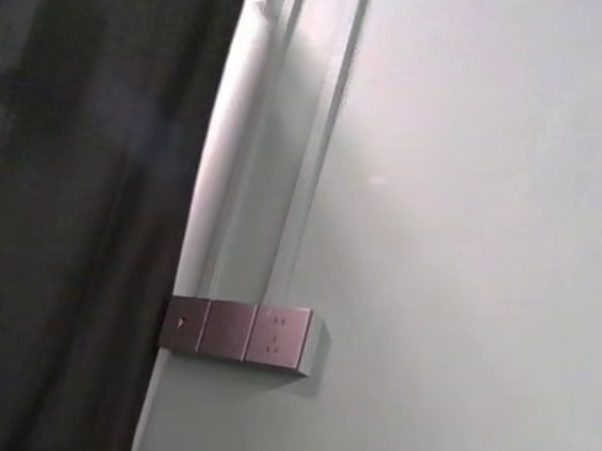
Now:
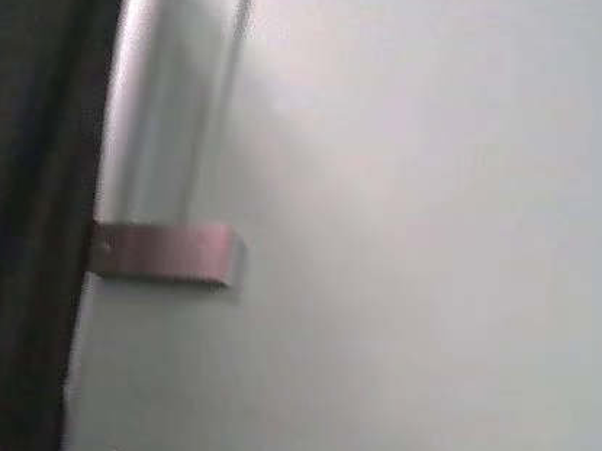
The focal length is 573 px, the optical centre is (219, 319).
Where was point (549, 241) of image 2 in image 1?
out of view
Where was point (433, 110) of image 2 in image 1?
[557, 191]
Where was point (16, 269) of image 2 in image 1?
[86, 339]
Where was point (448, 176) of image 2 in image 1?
[577, 268]
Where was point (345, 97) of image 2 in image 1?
[452, 174]
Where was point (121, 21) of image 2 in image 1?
[215, 93]
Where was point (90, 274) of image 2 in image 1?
[163, 351]
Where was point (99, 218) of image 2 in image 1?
[176, 291]
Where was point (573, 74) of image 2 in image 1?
out of view
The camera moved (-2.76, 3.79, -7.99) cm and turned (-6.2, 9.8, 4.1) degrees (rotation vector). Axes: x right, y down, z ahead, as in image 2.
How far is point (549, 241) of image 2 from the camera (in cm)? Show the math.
Same point in image 1: out of view, so can't triangulate
Depth by eye: about 67.7 cm
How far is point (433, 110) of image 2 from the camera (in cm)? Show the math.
Same point in image 1: (557, 191)
Lens distortion: small
Without the rotation = (557, 191) rotated by (6.2, -9.8, -4.1) degrees = (433, 117)
Parallax in y = 117 - 110 = 7 px, too small to triangulate
Depth by eye: about 76.3 cm
